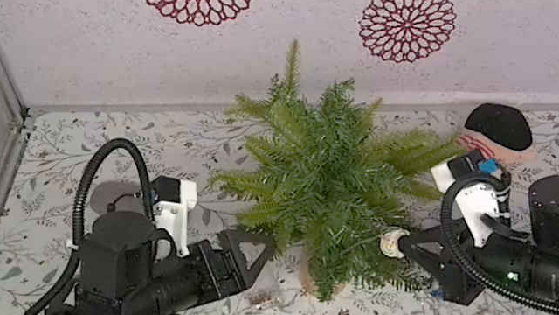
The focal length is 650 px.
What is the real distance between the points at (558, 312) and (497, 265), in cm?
11.8
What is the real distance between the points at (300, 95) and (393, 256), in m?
0.23
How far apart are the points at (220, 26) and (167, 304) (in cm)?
62.0
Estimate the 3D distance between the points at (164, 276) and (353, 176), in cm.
24.4
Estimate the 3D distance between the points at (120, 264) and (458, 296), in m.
0.33
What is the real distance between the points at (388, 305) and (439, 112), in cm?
43.1
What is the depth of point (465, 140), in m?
1.09
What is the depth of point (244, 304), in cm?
97.7
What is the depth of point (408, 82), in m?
1.26
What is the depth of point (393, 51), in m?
1.20
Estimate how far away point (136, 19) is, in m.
1.12
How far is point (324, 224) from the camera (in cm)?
81.3
